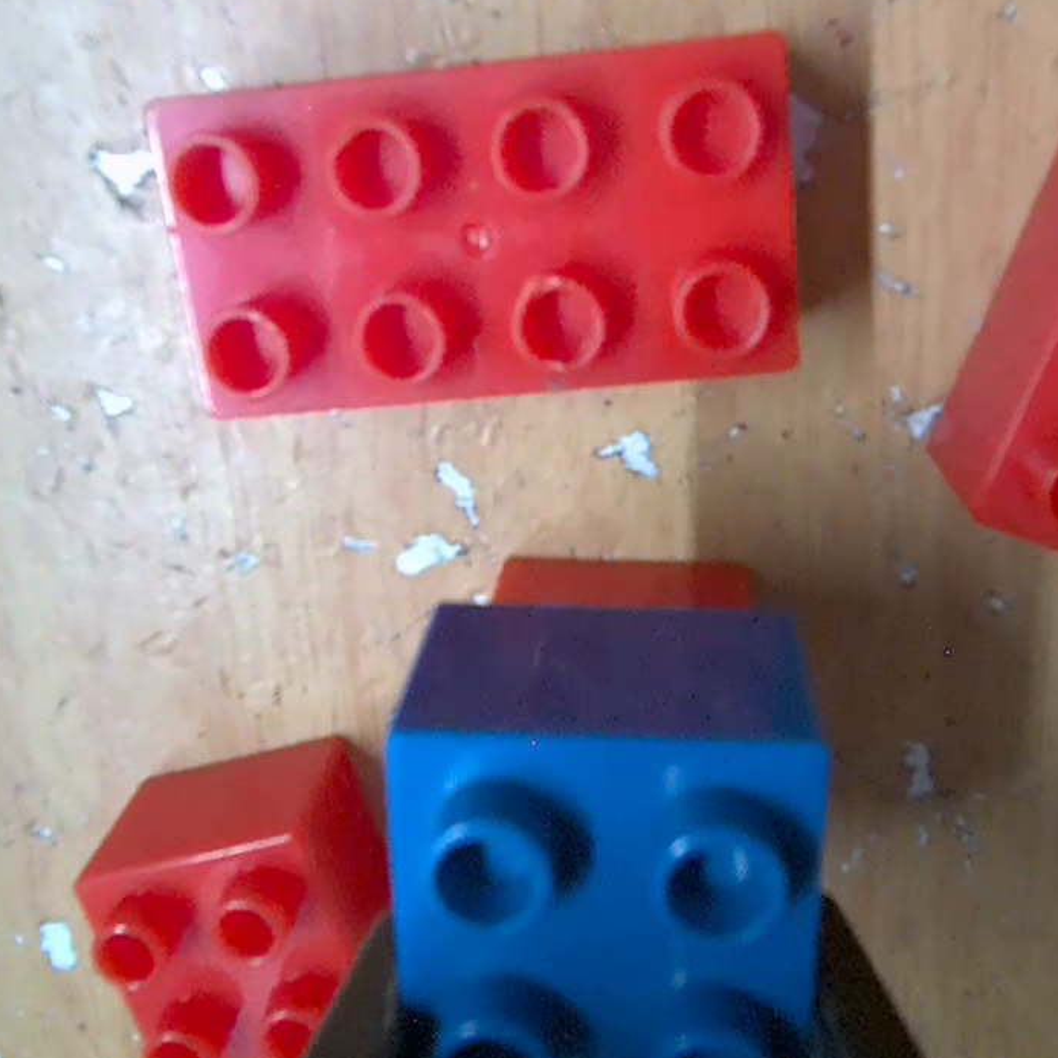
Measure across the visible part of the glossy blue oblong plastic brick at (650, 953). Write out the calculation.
True size ≈ 3.1 cm
Edge pixels: (399, 953), (816, 953)
Size in pixels = 816 − 399 = 417 px
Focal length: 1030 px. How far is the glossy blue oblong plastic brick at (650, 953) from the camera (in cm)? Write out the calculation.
Depth = focal length × true size / size in pixels = 1030 × 3.1 / 417 = 7.7 cm
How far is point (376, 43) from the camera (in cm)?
11.6
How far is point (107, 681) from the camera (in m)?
0.143
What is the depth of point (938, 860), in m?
0.142
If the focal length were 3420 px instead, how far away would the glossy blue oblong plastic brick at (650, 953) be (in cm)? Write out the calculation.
Depth = focal length × true size / size in pixels = 3420 × 3.1 / 417 = 25.4 cm
